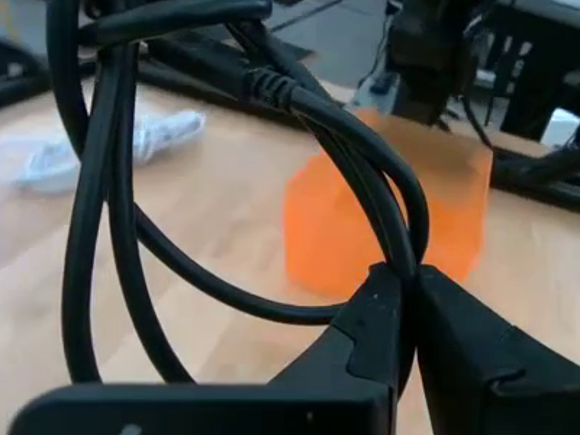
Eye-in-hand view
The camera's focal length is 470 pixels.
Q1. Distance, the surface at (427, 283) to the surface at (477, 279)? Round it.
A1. ~0.28 m

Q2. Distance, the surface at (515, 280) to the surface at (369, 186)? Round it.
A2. ~0.30 m

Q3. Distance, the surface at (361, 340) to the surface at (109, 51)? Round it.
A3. ~0.07 m

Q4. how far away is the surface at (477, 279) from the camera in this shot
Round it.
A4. ~0.35 m

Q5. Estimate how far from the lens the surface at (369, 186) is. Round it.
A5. ~0.10 m

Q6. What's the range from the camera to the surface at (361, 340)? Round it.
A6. ~0.07 m

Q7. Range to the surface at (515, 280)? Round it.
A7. ~0.35 m

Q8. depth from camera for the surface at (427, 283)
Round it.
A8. ~0.09 m

